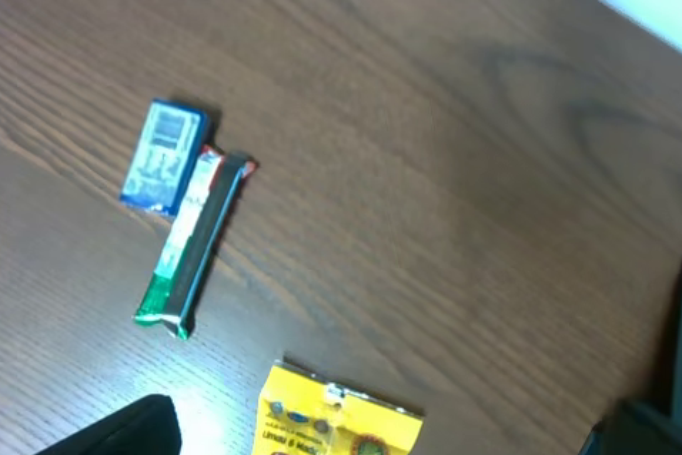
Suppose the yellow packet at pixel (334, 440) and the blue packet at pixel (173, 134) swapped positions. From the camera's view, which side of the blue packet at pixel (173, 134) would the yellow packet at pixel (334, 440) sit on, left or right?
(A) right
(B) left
(B) left
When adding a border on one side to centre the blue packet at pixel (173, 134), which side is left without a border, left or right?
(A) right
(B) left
(A) right
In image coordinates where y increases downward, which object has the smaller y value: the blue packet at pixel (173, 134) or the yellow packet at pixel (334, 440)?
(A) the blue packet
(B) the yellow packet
(A) the blue packet
